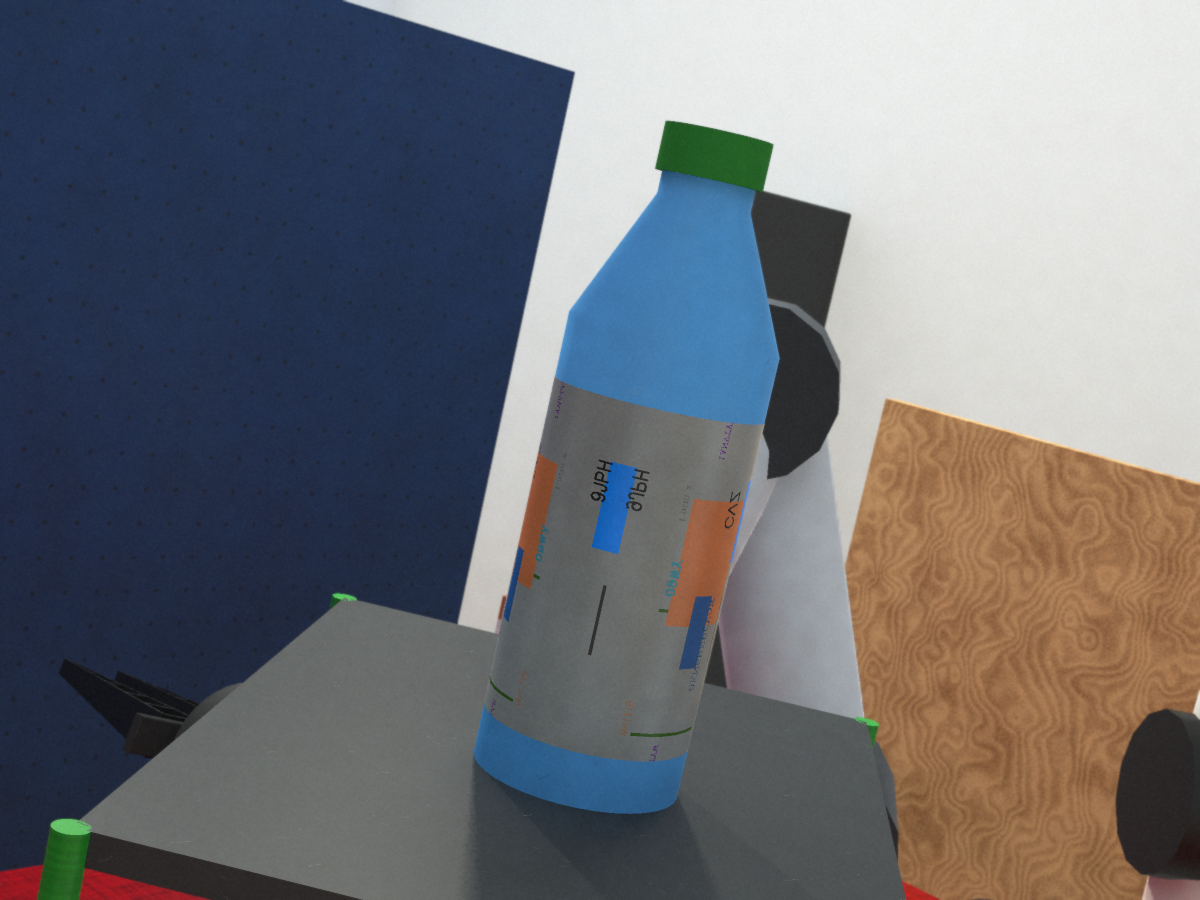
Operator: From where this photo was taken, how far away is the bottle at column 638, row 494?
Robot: 0.46 m.
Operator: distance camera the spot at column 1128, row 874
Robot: 1.45 m.
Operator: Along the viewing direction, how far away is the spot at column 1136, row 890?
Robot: 1.45 m.
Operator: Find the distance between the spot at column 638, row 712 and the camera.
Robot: 0.47 m.
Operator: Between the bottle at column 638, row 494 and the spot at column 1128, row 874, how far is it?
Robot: 1.14 m.
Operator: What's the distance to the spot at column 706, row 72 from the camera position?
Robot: 4.16 m.
